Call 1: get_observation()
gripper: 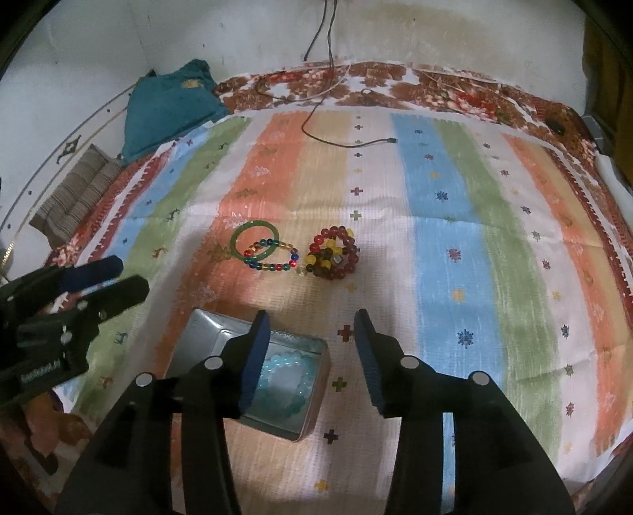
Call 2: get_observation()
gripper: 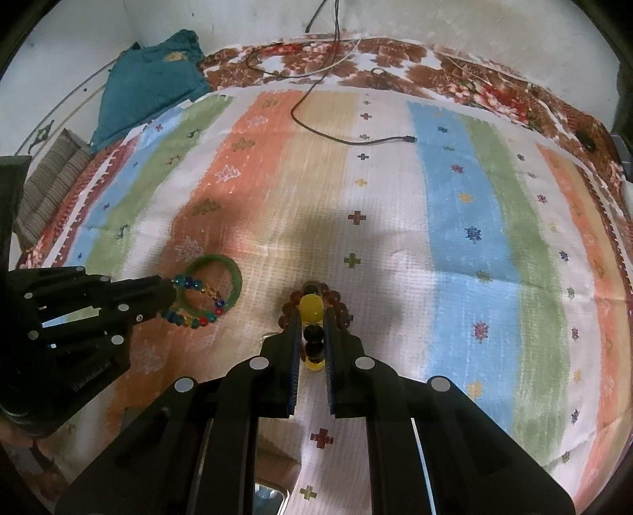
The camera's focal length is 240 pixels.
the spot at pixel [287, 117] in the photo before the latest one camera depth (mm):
569
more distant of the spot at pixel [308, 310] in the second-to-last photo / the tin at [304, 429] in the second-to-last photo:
spot at pixel [308, 310] in the second-to-last photo
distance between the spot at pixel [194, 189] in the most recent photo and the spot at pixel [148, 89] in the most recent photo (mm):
531
